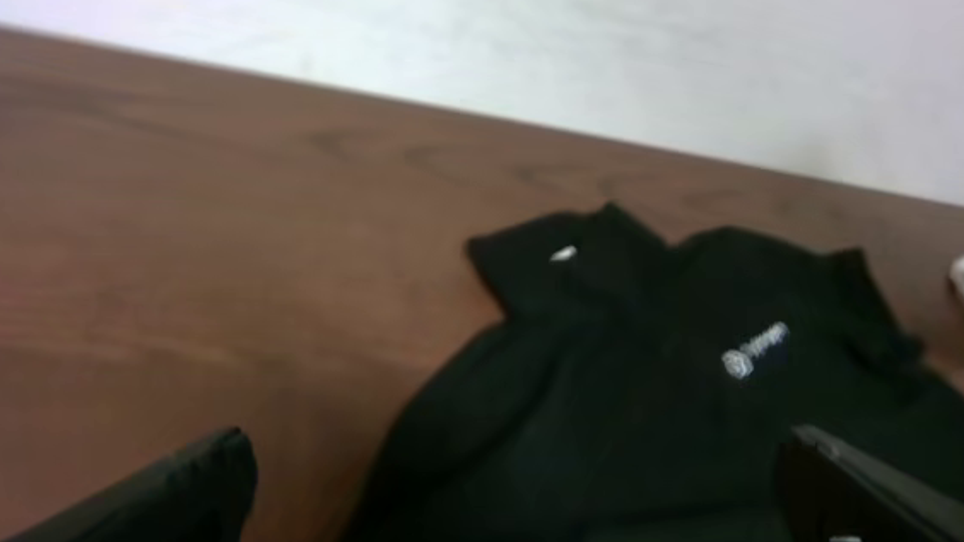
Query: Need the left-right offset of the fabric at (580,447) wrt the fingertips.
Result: Right 40 millimeters.
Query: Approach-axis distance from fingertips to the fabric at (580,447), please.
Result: 198 millimeters.
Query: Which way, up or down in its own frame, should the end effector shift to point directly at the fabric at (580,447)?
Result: Down.
